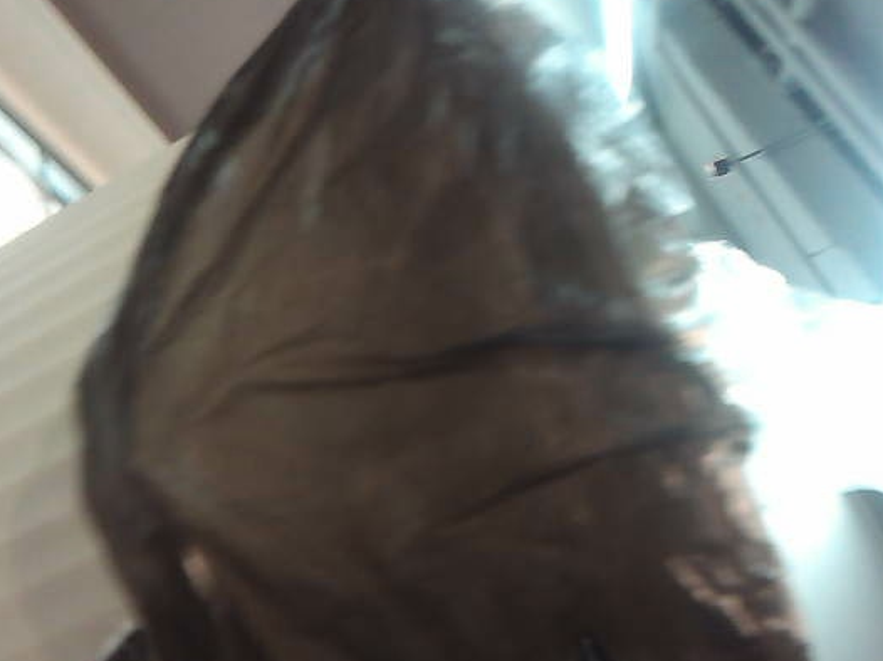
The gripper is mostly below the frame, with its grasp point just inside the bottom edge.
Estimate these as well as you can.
what sideways move puts the gripper in line with the black garbage bag seen at (408, 452)?
Answer:
right: 0.6 centimeters
how far forward must the claw go to be level with the black garbage bag seen at (408, 452)
Answer:
2.0 centimeters
Tool frame: the black garbage bag seen at (408, 452)'s up/down offset from the tool axis?
Answer:
up: 1.6 centimeters
